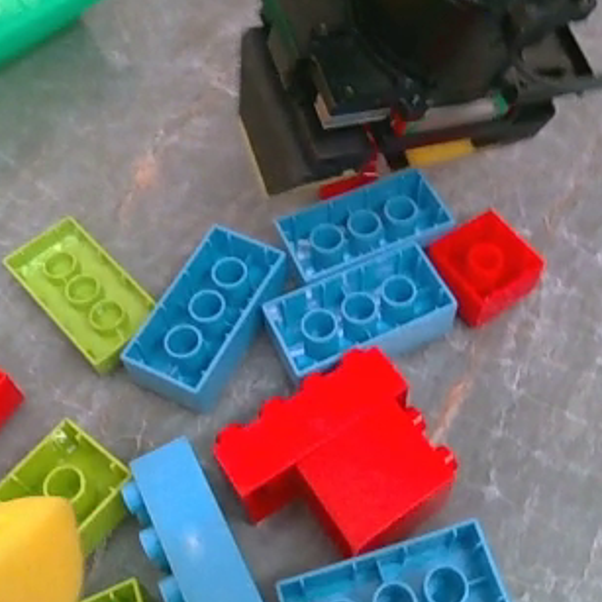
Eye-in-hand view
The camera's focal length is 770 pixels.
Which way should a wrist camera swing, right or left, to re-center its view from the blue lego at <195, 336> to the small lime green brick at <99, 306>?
left
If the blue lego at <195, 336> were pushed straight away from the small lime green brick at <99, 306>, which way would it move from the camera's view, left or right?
right
